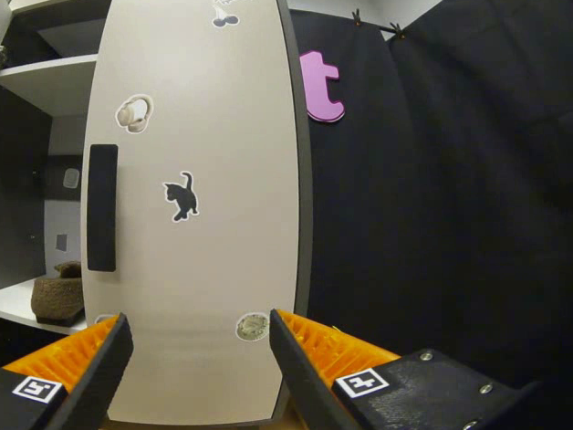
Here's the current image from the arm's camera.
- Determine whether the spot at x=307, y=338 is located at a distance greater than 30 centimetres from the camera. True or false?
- False.
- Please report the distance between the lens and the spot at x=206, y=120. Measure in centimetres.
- 30.2 centimetres.
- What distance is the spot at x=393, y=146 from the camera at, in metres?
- 0.891 metres.
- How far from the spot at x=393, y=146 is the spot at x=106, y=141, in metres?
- 0.850 metres.
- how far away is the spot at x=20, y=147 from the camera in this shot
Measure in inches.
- 14.8 inches.
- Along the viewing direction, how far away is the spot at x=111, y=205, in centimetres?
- 24.7 centimetres.
